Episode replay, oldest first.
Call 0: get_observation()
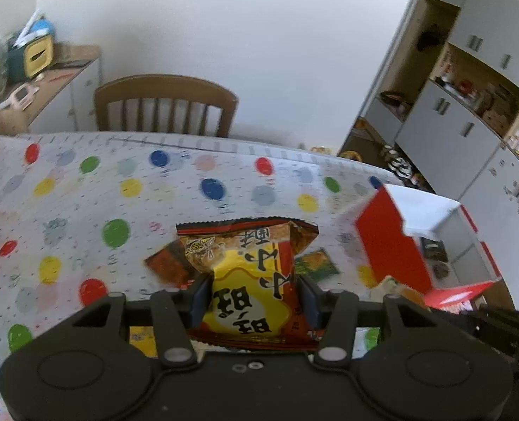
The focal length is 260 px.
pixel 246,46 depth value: 943 millimeters
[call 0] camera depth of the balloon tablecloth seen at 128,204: 380 millimeters
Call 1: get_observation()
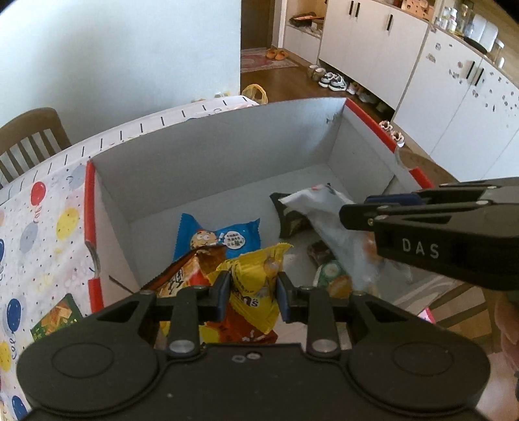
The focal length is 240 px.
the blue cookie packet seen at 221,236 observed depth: 216 millimeters
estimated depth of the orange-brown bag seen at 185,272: 170 millimeters
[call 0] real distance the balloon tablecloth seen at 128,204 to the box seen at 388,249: 424 millimeters
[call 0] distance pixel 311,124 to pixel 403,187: 951 millimeters
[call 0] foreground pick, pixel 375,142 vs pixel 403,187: pixel 403,187
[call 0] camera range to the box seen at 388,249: 386 millimeters
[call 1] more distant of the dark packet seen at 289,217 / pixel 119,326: the dark packet seen at 289,217
